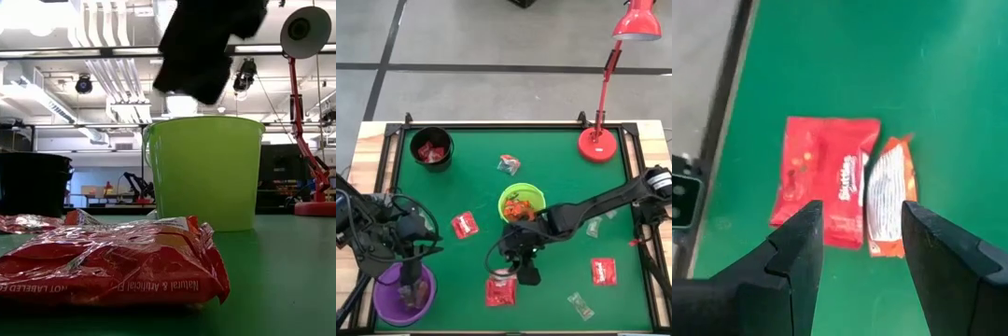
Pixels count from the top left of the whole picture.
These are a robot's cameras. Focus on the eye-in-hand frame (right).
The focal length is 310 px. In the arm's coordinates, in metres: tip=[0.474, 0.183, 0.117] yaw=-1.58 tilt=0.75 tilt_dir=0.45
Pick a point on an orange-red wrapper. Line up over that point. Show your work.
Orange-red wrapper: at (885, 197)
Going straight down, the gripper lands at: (917, 237)
Gap right in the picture ≈ -0.015 m
Gap up in the picture ≈ 0.025 m
Picture right, in the arm's axes = (cos(yaw), sin(yaw)) = (cos(-1.58), sin(-1.58)) = (-0.009, -1.000)
Picture up, in the arm's axes = (-sin(yaw), cos(yaw)) = (1.000, -0.009)
Move = gap right × picture right + gap up × picture up = -0.015 × (-0.009, -1.000) + 0.025 × (1.000, -0.009) = (0.025, 0.015) m
Goal = tip + move = (0.474, 0.183) + (0.025, 0.015) = (0.499, 0.198) m
Distance to move = √(0.025² + 0.015²) = 0.029 m
Lined up already (within 0.02 m)? 0.029 ≥ 0.02, so no
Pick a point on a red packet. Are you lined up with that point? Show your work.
Red packet: at (822, 180)
Going straight down, the gripper lands at: (917, 237)
Gap right in the picture ≈ -0.061 m
Gap up in the picture ≈ 0.040 m
Picture right, in the arm's axes = (cos(yaw), sin(yaw)) = (cos(-1.58), sin(-1.58)) = (-0.009, -1.000)
Picture up, in the arm's axes = (-sin(yaw), cos(yaw)) = (1.000, -0.009)
Move = gap right × picture right + gap up × picture up = -0.061 × (-0.009, -1.000) + 0.040 × (1.000, -0.009) = (0.041, 0.061) m
Goal = tip + move = (0.474, 0.183) + (0.041, 0.061) = (0.515, 0.244) m
Distance to move = √(0.041² + 0.061²) = 0.073 m
Lined up (within 0.02 m)? 0.073 ≥ 0.02, so no
